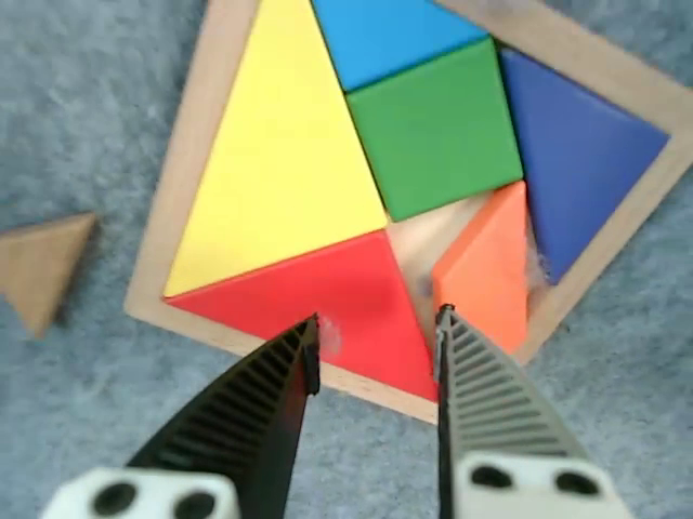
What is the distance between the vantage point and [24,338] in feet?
0.523

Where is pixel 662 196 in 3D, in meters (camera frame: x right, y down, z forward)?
(0.082, -0.017, 0.127)

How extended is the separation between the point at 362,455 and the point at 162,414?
7.4cm

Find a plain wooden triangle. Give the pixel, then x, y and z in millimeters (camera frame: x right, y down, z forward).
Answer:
(44, 266), at (-85, 2, 138)

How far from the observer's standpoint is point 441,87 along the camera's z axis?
114 mm

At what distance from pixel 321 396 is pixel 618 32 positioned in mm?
137

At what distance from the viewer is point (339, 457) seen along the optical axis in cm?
18.6

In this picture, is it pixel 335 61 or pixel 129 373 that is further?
pixel 129 373

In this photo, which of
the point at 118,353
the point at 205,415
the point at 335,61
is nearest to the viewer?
the point at 205,415

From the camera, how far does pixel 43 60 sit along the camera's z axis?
4.70 inches

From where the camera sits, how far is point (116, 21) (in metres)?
0.115

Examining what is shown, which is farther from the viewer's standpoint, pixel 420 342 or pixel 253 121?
pixel 420 342

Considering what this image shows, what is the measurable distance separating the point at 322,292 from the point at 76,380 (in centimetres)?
9.4

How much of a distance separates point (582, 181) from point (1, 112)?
0.492ft

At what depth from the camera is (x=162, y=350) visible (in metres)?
0.162

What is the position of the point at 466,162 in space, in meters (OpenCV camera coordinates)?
(0.030, -0.024, 0.123)

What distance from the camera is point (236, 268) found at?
5.45 inches

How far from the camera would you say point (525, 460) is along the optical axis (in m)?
0.077
